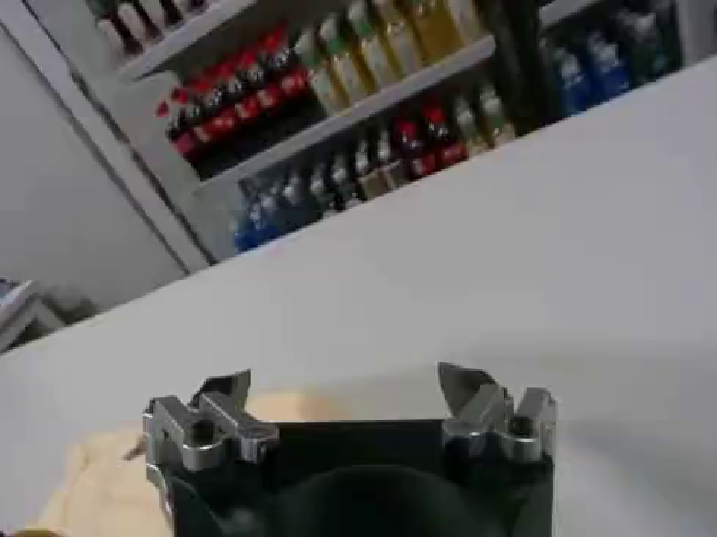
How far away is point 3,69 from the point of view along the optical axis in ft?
6.152

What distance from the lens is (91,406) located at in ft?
1.573

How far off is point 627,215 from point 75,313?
2.812 m

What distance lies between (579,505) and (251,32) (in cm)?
152.2

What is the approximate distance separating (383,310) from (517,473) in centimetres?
25.0

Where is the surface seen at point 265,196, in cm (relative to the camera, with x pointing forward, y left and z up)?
(152.3, 29.8, 22.8)

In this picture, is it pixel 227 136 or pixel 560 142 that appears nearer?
pixel 560 142

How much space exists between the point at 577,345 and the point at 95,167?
2264 mm

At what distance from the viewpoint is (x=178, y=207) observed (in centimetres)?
134.1

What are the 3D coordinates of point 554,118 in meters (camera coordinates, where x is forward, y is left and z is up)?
(1.129, -0.445, 0.341)

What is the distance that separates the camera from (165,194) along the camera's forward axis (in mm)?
1314

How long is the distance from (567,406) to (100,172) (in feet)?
7.489

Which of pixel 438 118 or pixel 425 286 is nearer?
pixel 425 286

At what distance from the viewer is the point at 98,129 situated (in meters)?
1.981

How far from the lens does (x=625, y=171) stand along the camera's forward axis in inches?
14.56

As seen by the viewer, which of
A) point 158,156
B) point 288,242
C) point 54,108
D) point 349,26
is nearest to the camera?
point 288,242

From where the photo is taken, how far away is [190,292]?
591mm

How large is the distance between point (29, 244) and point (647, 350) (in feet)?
9.002

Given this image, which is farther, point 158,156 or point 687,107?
point 158,156

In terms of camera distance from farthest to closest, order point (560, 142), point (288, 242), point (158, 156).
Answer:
point (158, 156)
point (288, 242)
point (560, 142)

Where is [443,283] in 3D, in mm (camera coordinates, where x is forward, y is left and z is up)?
(367, -63, -12)

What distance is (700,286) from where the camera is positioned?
26.0cm

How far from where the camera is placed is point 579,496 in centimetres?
20.6
